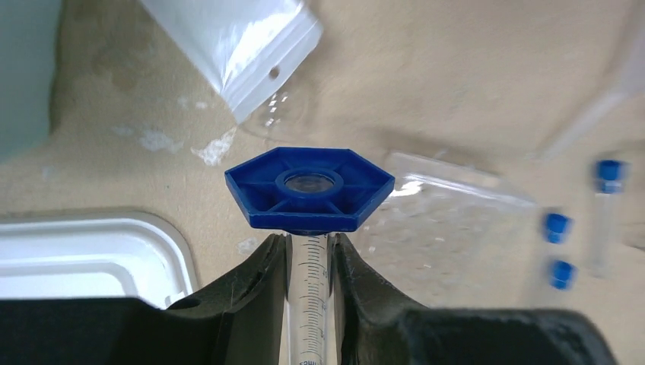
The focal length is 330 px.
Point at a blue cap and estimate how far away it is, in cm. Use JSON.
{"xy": [610, 167], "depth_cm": 19.4}
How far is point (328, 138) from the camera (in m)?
0.195
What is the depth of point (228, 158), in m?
0.199
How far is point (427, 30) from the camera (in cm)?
17.3
